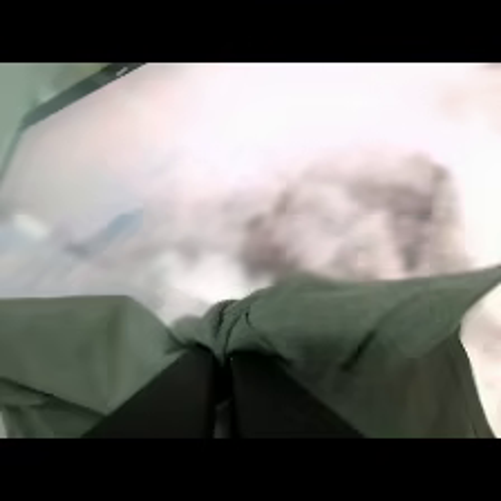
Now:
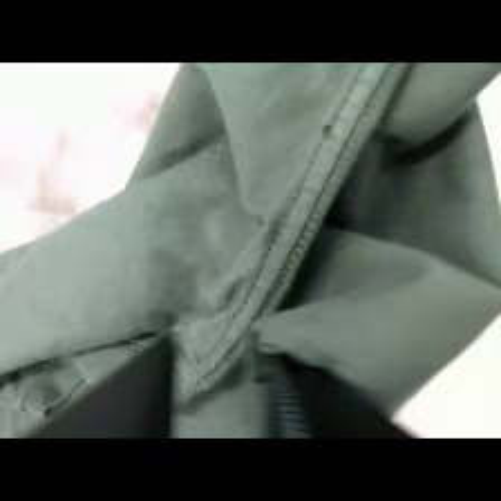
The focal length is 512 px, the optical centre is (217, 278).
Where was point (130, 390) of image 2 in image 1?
on the gripper
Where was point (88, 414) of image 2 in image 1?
on the gripper
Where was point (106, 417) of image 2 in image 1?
on the gripper
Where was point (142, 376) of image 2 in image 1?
on the gripper
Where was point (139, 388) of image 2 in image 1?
on the gripper
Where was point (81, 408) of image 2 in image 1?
on the gripper
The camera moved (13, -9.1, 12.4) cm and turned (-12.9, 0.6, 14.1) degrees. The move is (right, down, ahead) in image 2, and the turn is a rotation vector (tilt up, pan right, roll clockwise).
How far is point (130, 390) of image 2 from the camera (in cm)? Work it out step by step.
In image 1: it moves with the camera, so can't triangulate
Depth by eye: about 14.3 cm
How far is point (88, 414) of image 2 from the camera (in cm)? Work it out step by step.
In image 1: it moves with the camera, so can't triangulate
Depth by eye: about 12.9 cm
